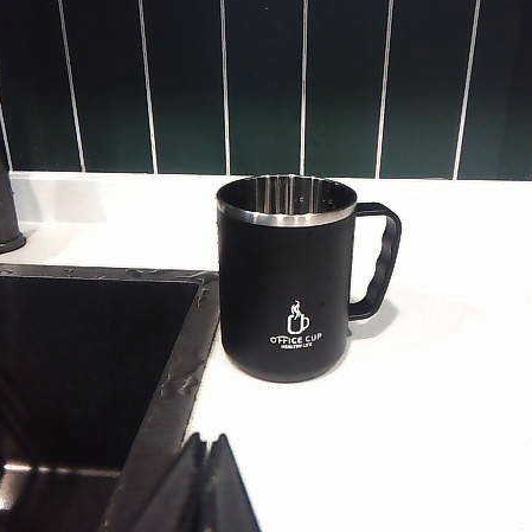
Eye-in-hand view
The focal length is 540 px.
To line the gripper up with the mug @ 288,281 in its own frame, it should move 1.8 centimeters right and 9.1 centimeters down.
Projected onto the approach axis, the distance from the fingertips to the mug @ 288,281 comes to 18.3 centimeters.
